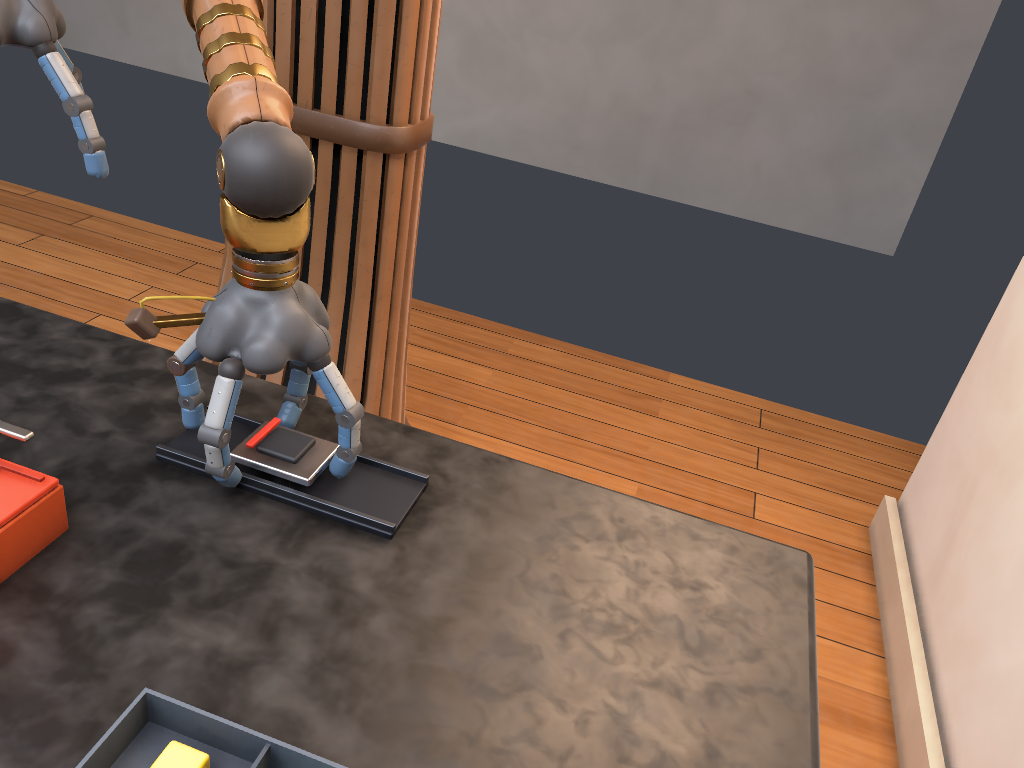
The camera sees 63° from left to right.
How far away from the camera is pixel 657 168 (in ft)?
15.824

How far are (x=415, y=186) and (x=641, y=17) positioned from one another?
3.419 m

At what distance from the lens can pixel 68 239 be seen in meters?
3.136

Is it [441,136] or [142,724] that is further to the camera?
[441,136]

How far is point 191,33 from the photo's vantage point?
5.279m

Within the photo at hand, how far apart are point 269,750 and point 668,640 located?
0.356 metres

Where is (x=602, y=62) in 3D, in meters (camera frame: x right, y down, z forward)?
(0.504, -1.791, 4.650)

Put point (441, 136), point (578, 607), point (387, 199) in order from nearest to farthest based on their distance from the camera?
point (578, 607), point (387, 199), point (441, 136)

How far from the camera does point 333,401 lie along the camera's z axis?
804 mm

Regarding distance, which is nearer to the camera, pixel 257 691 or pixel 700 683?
pixel 257 691

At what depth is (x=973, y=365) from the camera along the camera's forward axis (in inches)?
81.69

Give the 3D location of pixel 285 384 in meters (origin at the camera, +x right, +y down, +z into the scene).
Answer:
(-0.455, 0.001, 1.677)

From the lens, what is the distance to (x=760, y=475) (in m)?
2.541

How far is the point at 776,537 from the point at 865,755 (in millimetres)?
670

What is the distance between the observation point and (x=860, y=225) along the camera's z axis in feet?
15.236

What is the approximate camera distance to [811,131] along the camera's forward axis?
4.501m

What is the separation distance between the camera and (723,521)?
231.2 cm

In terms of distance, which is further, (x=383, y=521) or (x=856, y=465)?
(x=856, y=465)

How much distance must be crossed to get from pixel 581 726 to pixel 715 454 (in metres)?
2.030

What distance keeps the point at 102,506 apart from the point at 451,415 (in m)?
1.777

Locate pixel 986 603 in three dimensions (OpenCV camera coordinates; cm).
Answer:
(92.5, 42.8, 162.7)

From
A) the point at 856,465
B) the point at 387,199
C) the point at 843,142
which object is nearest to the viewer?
the point at 387,199

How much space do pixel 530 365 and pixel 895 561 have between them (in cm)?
130.6
